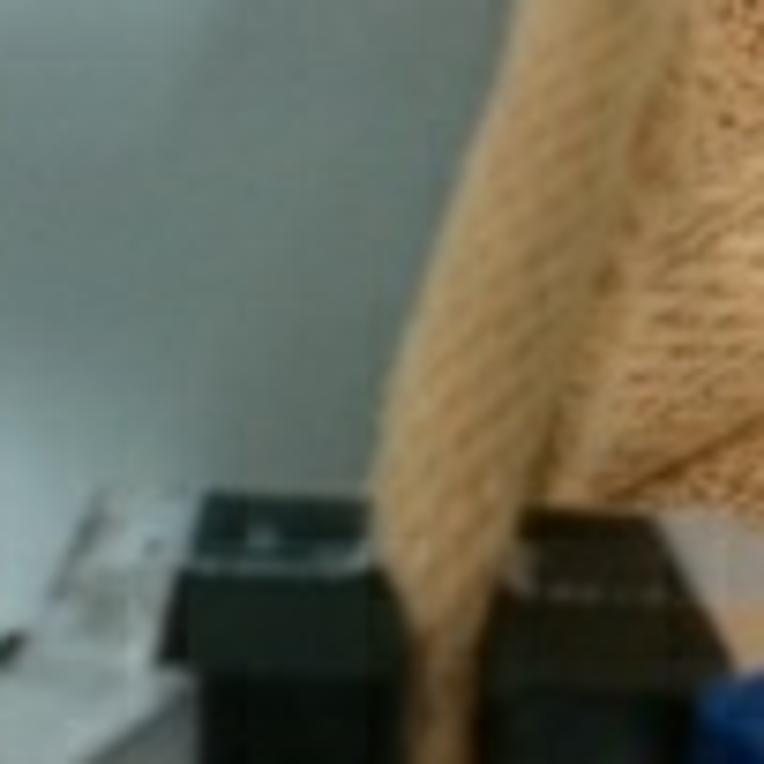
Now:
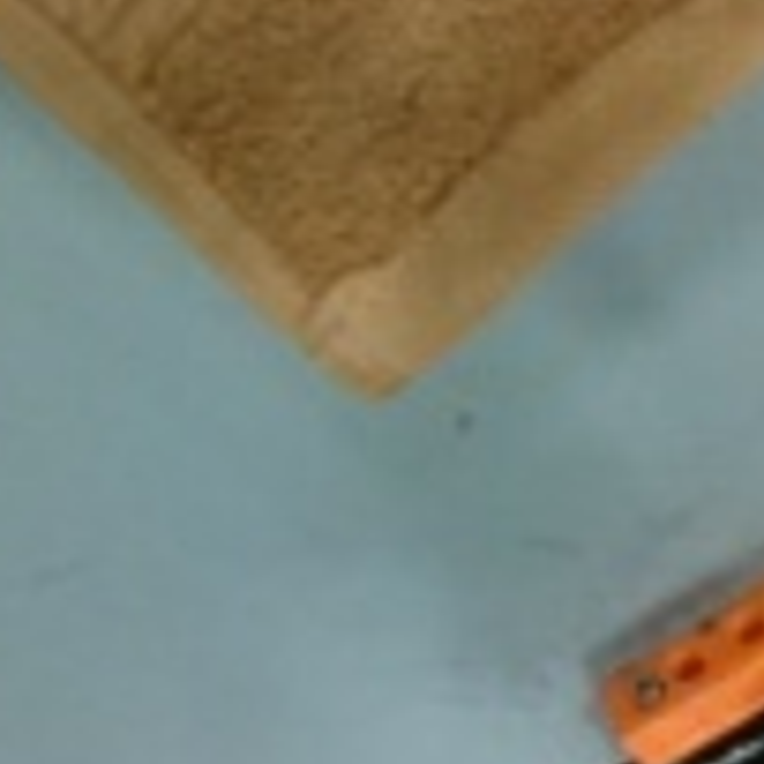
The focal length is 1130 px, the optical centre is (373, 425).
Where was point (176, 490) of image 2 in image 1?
out of view
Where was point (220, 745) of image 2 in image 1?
out of view
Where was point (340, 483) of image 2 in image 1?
out of view
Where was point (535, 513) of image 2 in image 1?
out of view
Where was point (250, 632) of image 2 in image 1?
out of view
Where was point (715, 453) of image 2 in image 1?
out of view
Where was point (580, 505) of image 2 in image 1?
out of view
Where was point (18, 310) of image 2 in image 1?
out of view
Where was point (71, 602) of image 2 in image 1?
out of view
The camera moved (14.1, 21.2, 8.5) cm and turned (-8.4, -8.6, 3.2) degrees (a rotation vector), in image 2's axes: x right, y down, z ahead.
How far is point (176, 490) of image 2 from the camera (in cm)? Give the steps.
In image 1: out of view, so can't triangulate
Estimated depth ≈ 20.2 cm
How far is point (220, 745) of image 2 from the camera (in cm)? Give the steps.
In image 1: out of view, so can't triangulate
Estimated depth ≈ 23.1 cm
